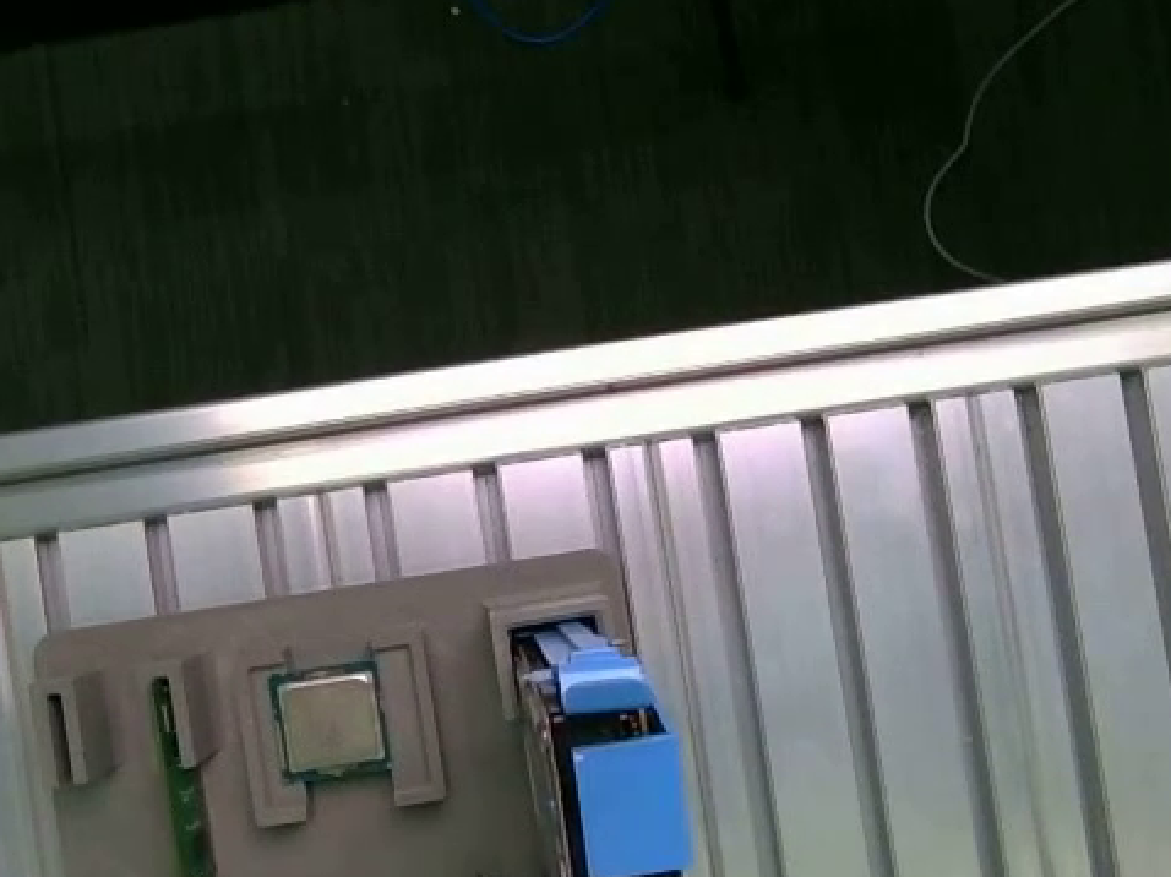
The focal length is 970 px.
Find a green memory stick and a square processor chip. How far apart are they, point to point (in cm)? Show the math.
Green memory stick: at (192, 839), depth ≈ 31.5 cm
Square processor chip: at (327, 718), depth ≈ 32.2 cm
Offset across the image ≈ 5.8 cm
Depth offset = 32.2 - 31.5 = 0.7 cm
Total distance = sqrt(offset across the image^2 + depth offset^2) = sqrt(5.8^2 + 0.7^2) = 5.8 cm
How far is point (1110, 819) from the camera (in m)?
0.343
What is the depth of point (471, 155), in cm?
117.1
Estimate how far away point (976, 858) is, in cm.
34.2
